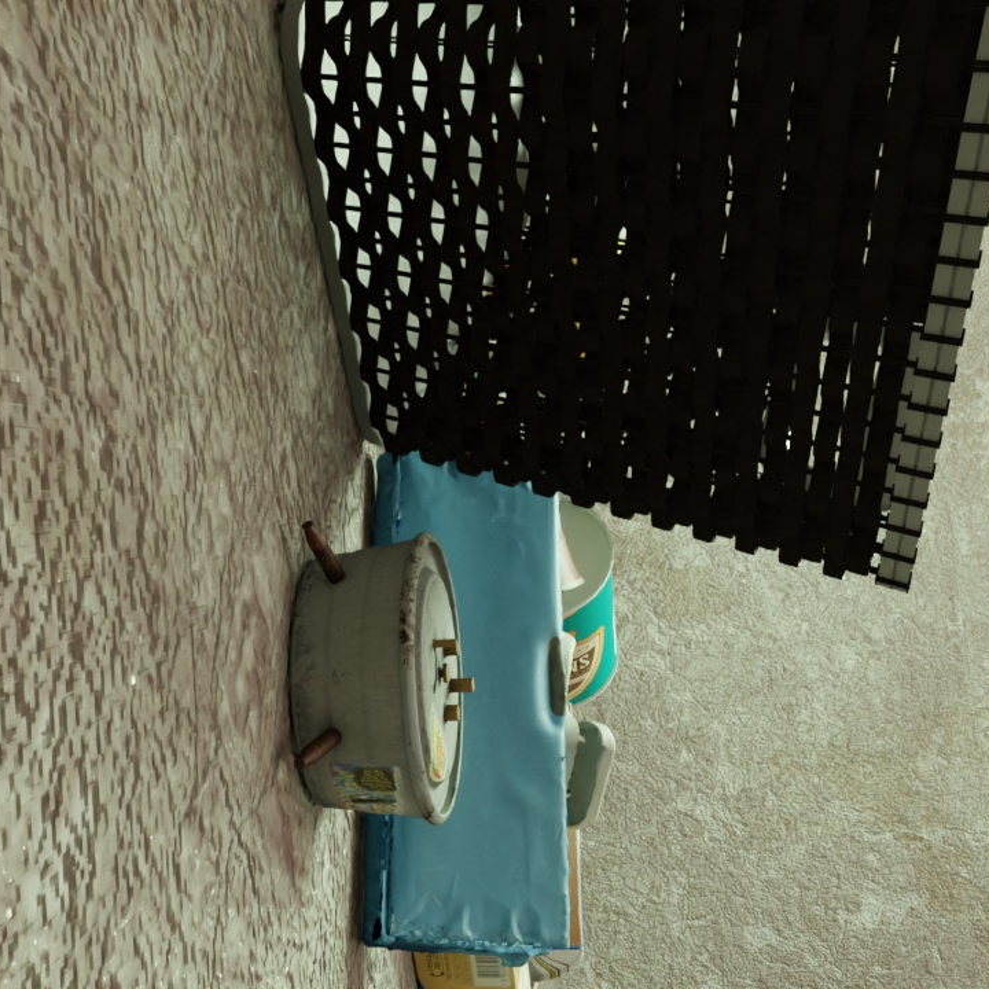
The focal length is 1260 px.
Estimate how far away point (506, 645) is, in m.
0.543
